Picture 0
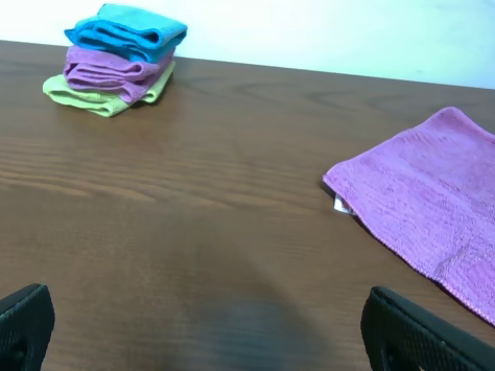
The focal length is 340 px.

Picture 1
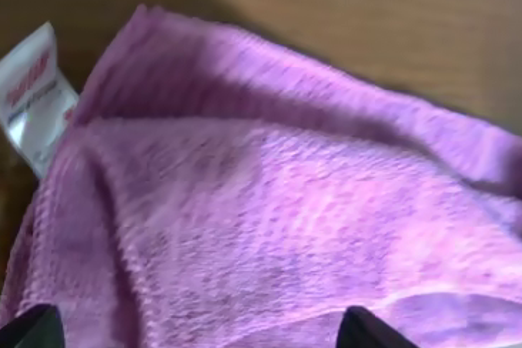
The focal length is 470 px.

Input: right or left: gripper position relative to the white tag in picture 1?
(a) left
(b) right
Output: b
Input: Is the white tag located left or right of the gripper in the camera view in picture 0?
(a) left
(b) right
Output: b
